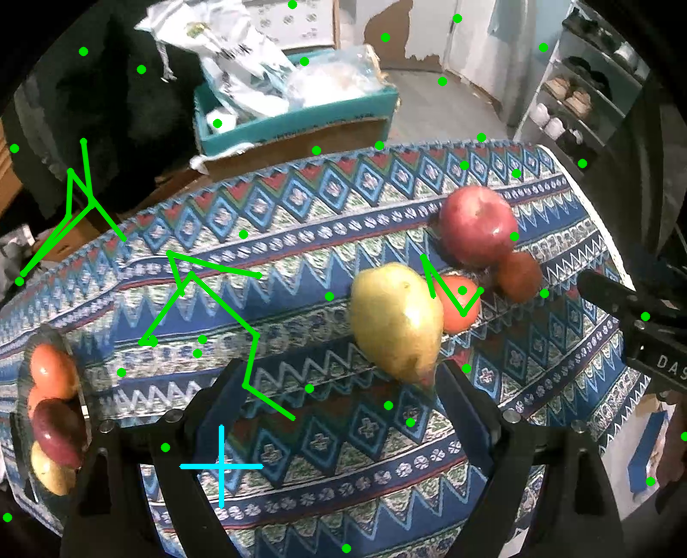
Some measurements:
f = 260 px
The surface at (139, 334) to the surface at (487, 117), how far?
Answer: Approximately 156.8 centimetres.
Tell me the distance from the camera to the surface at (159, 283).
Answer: Approximately 18.7 centimetres.
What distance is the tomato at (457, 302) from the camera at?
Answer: Approximately 17.5 centimetres.
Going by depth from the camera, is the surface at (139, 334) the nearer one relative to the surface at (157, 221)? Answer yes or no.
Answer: Yes.
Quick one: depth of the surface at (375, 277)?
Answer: Approximately 16.1 centimetres.
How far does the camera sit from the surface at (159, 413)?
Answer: Approximately 14.7 centimetres.
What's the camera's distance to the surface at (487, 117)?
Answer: Approximately 100.9 centimetres.
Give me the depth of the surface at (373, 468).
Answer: Approximately 15.8 centimetres.
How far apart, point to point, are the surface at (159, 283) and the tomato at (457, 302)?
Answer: Approximately 23.8 centimetres.
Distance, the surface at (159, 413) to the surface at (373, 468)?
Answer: Approximately 16.6 centimetres.
